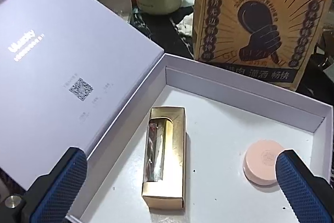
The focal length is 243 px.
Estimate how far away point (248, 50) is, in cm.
28.2
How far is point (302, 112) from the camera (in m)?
0.267
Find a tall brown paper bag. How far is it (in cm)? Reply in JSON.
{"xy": [267, 4], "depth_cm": 24.1}
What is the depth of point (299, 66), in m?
0.291
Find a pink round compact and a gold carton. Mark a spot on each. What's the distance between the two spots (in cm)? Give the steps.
Pink round compact: pixel (263, 162), depth ≈ 23.5 cm
Gold carton: pixel (167, 158), depth ≈ 21.6 cm
Gap across the image ≈ 10.1 cm
Depth gap = 23.5 − 21.6 = 1.9 cm
Total distance = √(gap across the image² + depth gap²) = √(10.1² + 1.9²) = 10.3 cm
